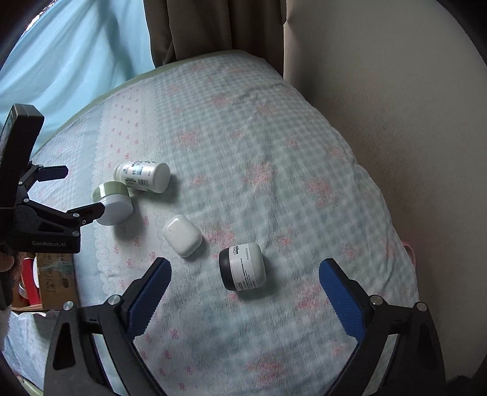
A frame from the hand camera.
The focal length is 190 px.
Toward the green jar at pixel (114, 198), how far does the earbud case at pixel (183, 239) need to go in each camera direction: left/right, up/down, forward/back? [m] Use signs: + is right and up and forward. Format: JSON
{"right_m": -0.110, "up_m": 0.056, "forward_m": -0.010}

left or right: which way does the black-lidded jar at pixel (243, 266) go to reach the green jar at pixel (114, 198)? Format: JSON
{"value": "left"}

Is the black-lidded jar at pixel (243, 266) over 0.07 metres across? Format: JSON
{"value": false}

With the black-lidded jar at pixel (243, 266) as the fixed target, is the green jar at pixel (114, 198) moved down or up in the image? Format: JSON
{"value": "down"}

